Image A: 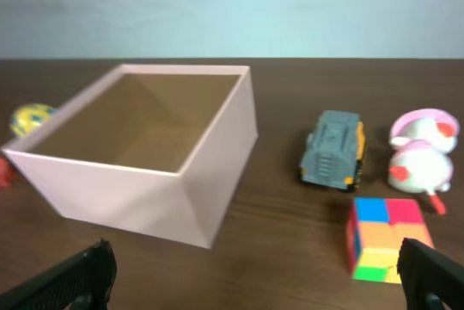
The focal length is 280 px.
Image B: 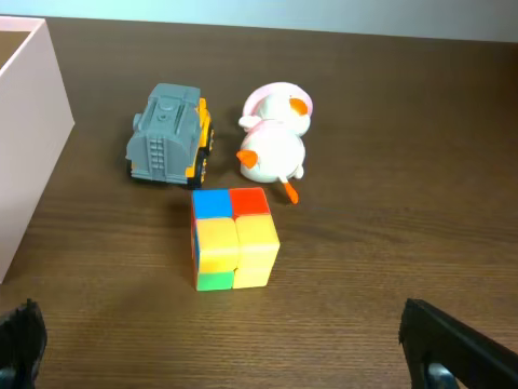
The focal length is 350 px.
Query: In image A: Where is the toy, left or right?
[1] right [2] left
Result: [1] right
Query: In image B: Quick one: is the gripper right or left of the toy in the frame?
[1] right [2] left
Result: [1] right
